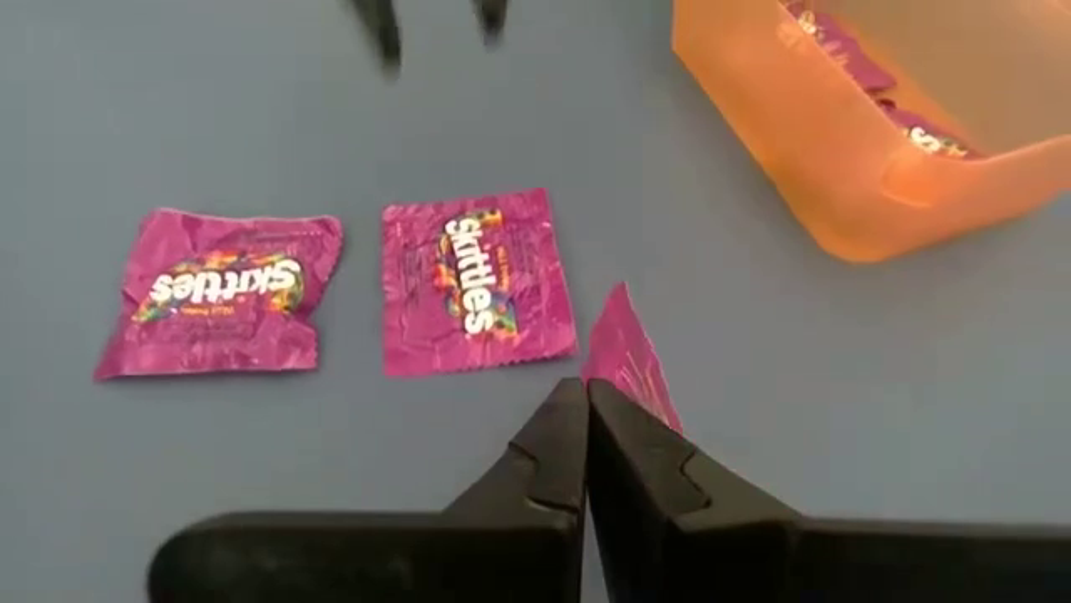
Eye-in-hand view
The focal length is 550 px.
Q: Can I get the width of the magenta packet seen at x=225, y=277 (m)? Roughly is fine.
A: It measures about 0.08 m.
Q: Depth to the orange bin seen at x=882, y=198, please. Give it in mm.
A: It's roughly 190 mm from the lens.
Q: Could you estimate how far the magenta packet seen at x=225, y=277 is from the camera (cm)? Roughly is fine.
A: Roughly 21 cm from the viewpoint.
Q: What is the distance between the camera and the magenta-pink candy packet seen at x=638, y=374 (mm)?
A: Maybe 200 mm.
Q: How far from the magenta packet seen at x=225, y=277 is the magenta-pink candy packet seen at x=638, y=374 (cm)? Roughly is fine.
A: 16 cm
